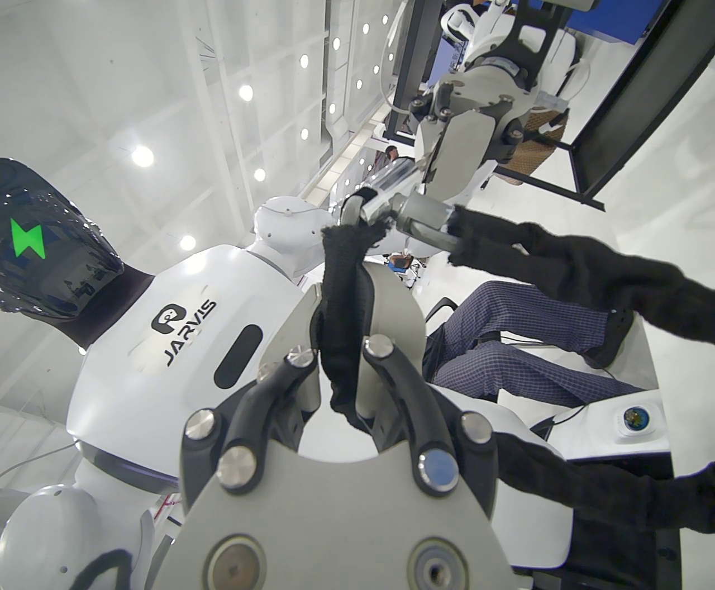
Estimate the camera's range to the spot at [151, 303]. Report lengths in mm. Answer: Around 284 mm
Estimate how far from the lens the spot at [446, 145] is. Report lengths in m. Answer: Around 0.160 m
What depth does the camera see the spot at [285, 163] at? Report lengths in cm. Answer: Around 597.3 cm
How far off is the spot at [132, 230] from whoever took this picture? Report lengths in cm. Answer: Around 362.0 cm
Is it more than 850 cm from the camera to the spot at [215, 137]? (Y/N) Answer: N
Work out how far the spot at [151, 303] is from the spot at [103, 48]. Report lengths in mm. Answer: Around 4085 mm
